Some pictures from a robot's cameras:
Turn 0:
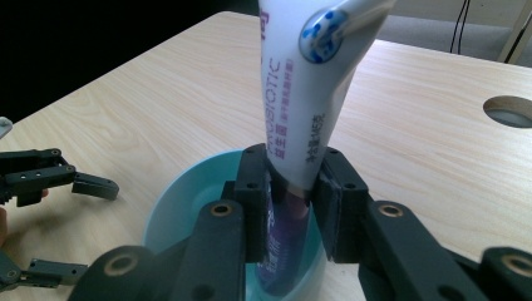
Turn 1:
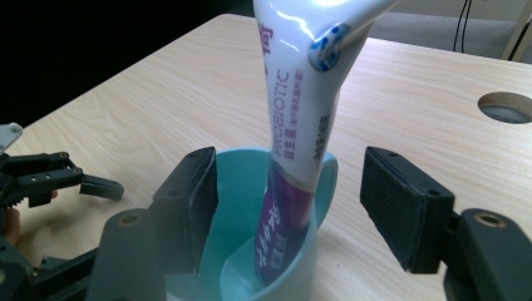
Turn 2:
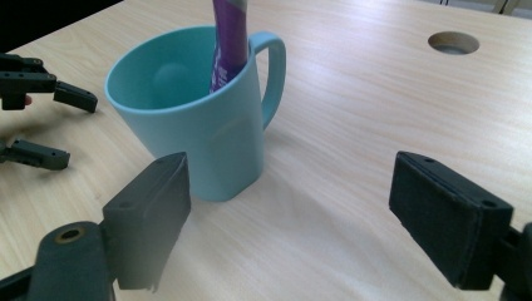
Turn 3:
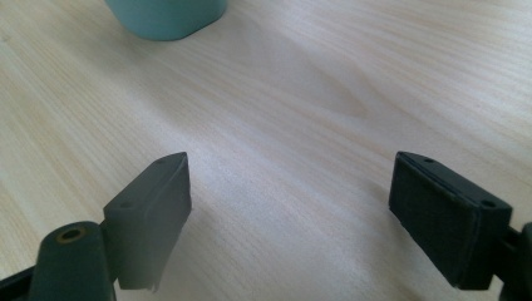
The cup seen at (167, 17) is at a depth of 14.8 centimeters.
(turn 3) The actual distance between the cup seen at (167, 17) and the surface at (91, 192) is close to 9.9 centimeters.
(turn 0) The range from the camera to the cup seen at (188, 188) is 15.3 centimeters.
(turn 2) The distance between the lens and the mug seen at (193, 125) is 13.7 centimeters.
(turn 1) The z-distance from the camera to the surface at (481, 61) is 32.2 centimeters.
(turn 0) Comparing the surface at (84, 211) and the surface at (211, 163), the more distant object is the surface at (84, 211).
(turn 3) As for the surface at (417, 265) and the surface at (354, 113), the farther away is the surface at (354, 113).
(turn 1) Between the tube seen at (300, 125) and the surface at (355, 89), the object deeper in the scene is the surface at (355, 89).
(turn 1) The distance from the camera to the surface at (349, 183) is 24.7 centimeters.
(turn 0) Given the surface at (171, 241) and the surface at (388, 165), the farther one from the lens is the surface at (388, 165).
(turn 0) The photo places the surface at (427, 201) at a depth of 21.9 centimeters.
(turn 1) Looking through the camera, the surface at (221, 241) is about 20.3 centimeters away.
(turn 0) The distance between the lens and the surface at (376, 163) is 25.2 centimeters.
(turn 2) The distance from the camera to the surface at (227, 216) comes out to 20.1 centimeters.
